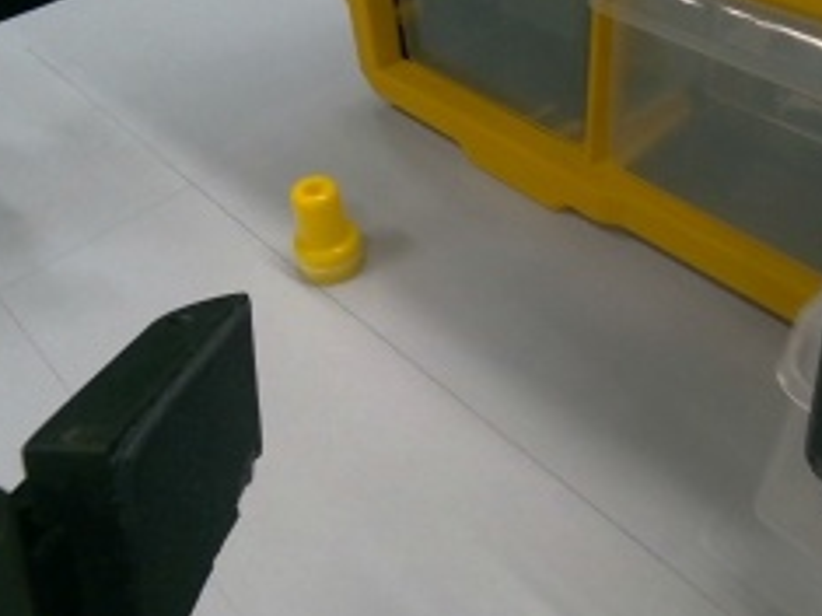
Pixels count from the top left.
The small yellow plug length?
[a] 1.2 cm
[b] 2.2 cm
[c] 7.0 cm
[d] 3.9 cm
[d]
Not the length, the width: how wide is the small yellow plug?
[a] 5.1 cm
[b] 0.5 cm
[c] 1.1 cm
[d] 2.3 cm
[d]
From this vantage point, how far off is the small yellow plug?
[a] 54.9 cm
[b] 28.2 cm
[b]
